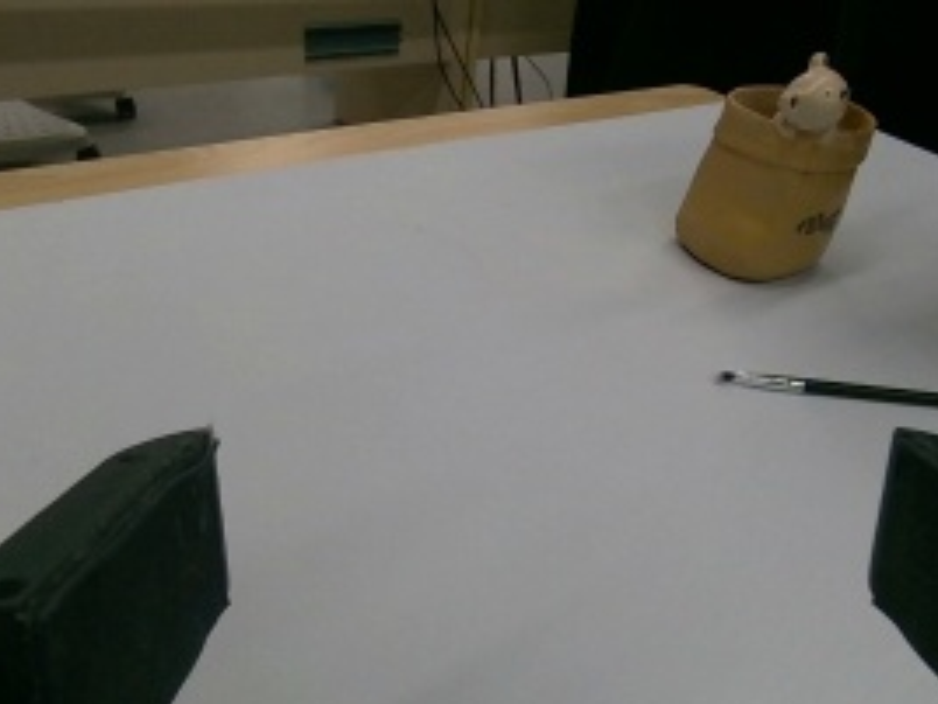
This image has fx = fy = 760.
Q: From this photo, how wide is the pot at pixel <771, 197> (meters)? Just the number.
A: 0.072
